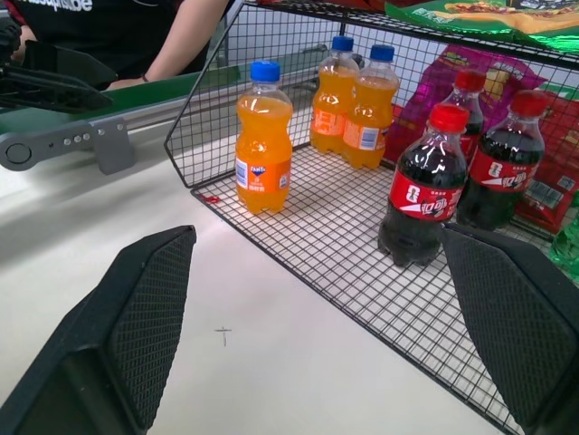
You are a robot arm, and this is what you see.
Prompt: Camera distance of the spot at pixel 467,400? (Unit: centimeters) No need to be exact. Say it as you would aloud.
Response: twenty-five centimetres

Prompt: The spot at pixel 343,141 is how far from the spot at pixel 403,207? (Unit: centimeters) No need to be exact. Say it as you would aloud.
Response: twenty-two centimetres

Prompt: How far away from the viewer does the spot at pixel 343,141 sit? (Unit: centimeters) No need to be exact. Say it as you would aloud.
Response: fifty-two centimetres

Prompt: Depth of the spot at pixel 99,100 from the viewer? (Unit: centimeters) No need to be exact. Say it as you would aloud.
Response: thirty-five centimetres

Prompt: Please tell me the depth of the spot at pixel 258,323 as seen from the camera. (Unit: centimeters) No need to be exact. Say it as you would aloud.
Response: twenty-nine centimetres

